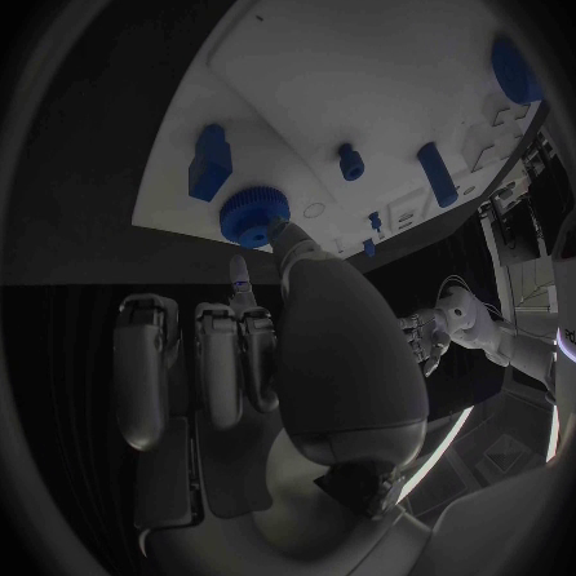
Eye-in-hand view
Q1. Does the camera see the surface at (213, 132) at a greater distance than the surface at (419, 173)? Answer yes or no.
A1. no

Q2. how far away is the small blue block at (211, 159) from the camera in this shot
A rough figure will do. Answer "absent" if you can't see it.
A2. 6 cm

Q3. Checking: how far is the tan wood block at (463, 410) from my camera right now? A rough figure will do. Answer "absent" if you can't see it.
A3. absent

